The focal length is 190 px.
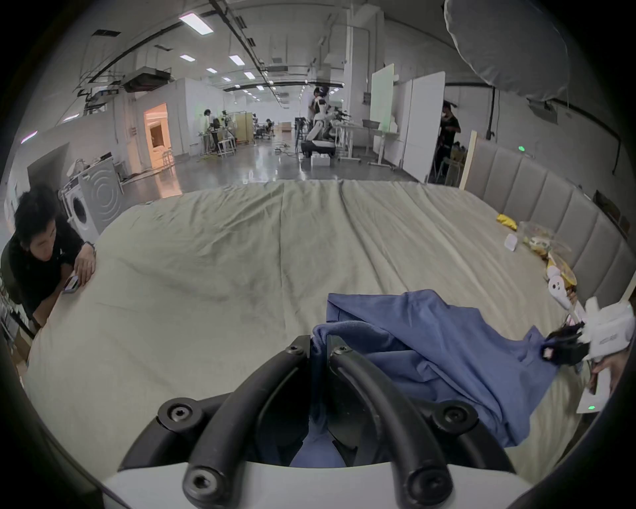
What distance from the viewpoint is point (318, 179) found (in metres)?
2.503

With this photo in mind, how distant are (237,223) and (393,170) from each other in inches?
138.40

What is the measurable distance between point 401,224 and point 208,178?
3.551m

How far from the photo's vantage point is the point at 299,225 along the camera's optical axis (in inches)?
18.26

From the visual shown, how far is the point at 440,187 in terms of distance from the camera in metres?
0.871

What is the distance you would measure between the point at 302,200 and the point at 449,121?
13.458 ft

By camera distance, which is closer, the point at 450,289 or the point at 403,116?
the point at 450,289

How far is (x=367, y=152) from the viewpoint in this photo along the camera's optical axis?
416.3 centimetres

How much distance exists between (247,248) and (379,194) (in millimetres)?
519

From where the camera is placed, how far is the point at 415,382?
0.155 meters

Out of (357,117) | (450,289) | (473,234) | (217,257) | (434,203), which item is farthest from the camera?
(357,117)

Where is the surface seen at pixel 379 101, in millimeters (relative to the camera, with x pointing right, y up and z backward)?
(1267, 3189, -2917)

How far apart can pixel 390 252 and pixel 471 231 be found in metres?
0.386

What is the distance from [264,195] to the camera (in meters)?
0.621

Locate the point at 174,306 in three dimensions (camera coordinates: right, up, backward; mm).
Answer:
(-244, -86, -253)

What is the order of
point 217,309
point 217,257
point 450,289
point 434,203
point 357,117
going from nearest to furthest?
point 217,309 → point 450,289 → point 217,257 → point 434,203 → point 357,117

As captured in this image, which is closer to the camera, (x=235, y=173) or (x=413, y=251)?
(x=413, y=251)

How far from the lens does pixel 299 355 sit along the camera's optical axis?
3.25 inches

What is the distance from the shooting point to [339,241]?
413 mm

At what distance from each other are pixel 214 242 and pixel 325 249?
256 mm

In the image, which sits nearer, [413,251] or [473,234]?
[413,251]

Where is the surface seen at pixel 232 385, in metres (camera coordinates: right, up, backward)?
(-0.103, -0.156, -0.176)

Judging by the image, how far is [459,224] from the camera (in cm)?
52.3
